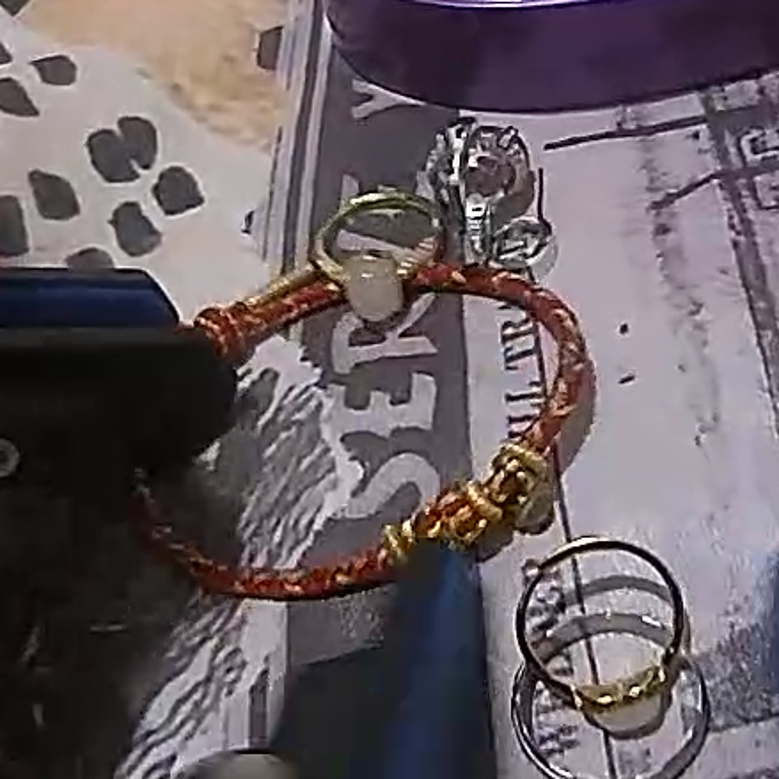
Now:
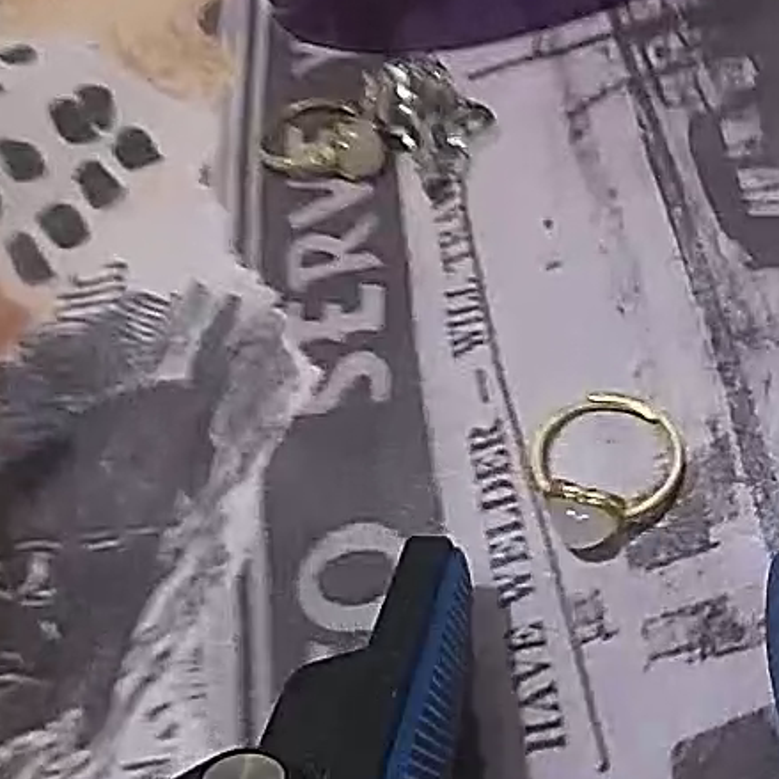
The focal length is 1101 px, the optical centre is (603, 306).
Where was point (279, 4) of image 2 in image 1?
[345, 37]
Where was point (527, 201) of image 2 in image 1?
[603, 300]
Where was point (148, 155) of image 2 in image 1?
[189, 198]
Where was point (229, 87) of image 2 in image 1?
[283, 128]
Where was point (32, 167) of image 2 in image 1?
[65, 205]
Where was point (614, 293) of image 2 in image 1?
[692, 420]
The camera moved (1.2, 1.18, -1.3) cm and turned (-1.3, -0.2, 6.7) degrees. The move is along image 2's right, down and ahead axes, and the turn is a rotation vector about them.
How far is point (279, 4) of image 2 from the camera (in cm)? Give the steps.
Same point in image 1: (345, 37)
Lens distortion: too large to triangulate
Depth ~ 20.1 cm
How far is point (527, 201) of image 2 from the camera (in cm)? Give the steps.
Same point in image 1: (603, 300)
Lens distortion: small
With the camera's turn undone = (603, 300) rotated by (1.3, 0.2, -6.7) degrees = (605, 275)
Parallax in x = 605 - 527 = 78 px
Pixels from centre = 605 - 603 = 2 px
Depth = (focal length * move right - pixels from centre * move ahead) / parallax = (1101 * 1.2 - 2 * (-1.3)) / 78 = (1321.2 - (-2.6)) / 78 = 1323.8 / 78 = 17.0 cm
